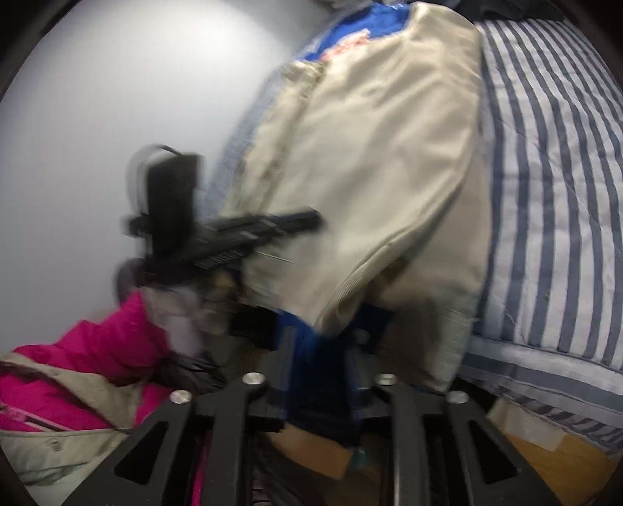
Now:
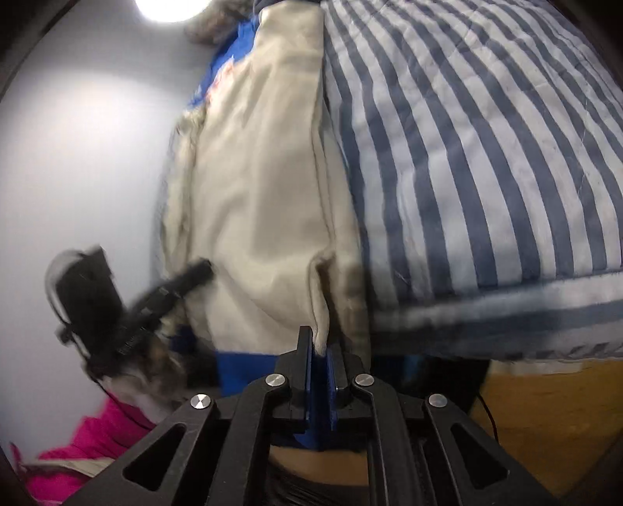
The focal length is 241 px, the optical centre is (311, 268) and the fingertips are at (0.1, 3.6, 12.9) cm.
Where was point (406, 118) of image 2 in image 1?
[547, 189]
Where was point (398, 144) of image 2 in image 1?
[536, 207]
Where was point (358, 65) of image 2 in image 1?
[515, 113]
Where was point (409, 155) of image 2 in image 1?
[542, 222]
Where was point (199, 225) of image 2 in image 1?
[290, 180]
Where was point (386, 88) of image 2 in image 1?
[537, 152]
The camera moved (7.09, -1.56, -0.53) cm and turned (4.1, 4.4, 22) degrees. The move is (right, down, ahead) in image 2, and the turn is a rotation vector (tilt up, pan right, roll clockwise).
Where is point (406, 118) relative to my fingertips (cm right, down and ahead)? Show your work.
Same point in image 1: (547, 189)
Lens distortion: too large to triangulate
Estimated depth ≈ 11.1 cm
Right of the camera ≈ 5.5 cm
Down from the camera ≈ -8.7 cm
Offset = (right, down, depth) - fingertips = (5.5, -8.7, 11.1) - (0.1, 3.6, 12.9) = (5.4, -12.3, -1.8) cm
Between the fingers? no
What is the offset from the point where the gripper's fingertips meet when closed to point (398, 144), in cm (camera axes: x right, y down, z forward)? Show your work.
Same point in image 1: (536, 207)
Lens distortion: too large to triangulate
Estimated depth ≈ 11.5 cm
Right of the camera ≈ 4.9 cm
Down from the camera ≈ -6.9 cm
Offset = (right, down, depth) - fingertips = (4.9, -6.9, 11.5) - (0.1, 3.6, 12.9) = (4.8, -10.5, -1.4) cm
Between the fingers? no
